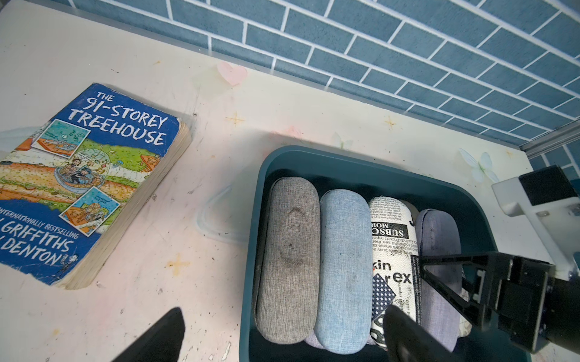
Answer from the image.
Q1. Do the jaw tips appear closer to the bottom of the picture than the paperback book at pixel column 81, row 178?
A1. Yes

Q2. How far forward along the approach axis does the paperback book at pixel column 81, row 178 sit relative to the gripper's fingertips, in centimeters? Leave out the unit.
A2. 13.7

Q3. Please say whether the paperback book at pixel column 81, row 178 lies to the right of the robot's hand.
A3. No

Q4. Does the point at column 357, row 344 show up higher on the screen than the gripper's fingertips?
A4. No

